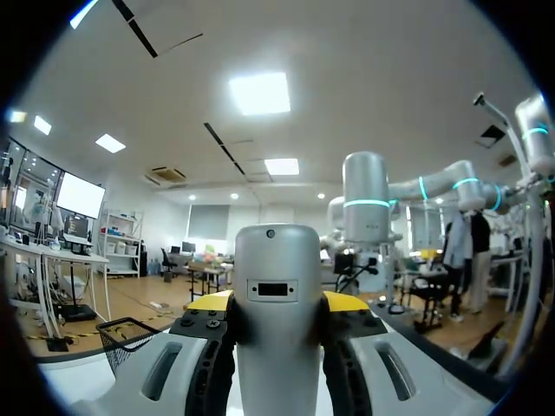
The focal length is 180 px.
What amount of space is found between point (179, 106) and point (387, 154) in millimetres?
3304

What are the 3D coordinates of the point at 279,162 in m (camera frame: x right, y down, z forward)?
(-0.042, -0.958, 3.289)

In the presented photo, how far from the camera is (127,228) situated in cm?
353.7

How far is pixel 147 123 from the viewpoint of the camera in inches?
75.26

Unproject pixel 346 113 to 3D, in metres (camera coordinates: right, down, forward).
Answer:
(0.813, -1.281, 1.964)

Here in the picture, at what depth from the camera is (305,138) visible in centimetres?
258.0

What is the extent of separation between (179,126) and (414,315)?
3987 millimetres

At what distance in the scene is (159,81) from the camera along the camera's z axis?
4.222 feet

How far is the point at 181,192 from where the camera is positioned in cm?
458.8

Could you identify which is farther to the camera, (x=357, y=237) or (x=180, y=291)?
(x=180, y=291)

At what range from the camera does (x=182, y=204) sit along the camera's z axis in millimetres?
5594

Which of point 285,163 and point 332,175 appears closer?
point 285,163

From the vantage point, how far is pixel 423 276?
5.364ft

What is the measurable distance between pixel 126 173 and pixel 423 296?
6.40 meters

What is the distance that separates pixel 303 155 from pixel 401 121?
176.3cm

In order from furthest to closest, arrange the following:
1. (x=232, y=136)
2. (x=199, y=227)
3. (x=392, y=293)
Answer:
(x=199, y=227) → (x=232, y=136) → (x=392, y=293)

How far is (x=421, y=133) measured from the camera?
1.98 meters

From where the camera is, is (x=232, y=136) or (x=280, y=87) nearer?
(x=280, y=87)

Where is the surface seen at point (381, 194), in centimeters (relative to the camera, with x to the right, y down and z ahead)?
(19.2, -3.9, 31.9)

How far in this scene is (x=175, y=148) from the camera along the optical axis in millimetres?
2680

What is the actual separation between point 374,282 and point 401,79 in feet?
7.00

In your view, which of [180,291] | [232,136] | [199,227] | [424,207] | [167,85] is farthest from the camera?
[199,227]

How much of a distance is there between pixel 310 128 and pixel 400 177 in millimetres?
2533
